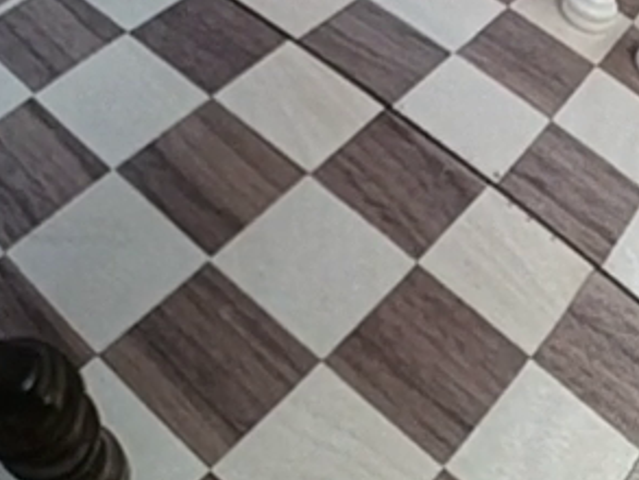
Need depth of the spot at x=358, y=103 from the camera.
17.2 cm

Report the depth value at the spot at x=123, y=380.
13.1 cm

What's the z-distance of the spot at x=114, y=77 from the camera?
16.8 cm

